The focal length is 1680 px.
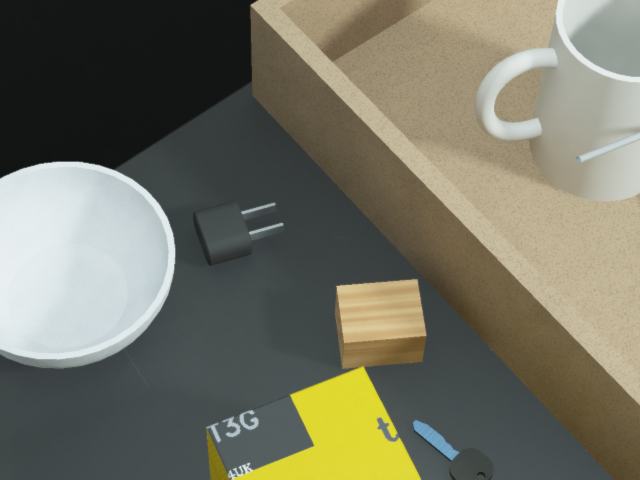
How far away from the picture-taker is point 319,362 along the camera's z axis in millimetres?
817

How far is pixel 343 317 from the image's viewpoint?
0.800 metres

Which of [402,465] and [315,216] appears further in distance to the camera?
[315,216]

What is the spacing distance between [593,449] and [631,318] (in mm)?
77

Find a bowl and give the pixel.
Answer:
[78, 263]

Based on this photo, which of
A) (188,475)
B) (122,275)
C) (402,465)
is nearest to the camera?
(402,465)

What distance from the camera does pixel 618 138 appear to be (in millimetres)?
819

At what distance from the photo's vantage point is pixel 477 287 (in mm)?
797

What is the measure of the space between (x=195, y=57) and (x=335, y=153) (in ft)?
1.581

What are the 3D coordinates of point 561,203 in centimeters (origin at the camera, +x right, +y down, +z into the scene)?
(12.4, -1.9, 86.5)

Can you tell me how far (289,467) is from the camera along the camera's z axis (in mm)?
711

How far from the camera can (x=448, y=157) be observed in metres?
0.879

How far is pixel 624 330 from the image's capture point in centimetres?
82.7

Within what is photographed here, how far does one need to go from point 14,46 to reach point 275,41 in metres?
0.364

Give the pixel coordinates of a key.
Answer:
(461, 460)

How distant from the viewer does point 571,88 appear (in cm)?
80.5

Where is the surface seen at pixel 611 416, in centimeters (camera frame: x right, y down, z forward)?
(13.1, 7.9, 75.4)

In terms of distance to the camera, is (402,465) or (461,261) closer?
(402,465)
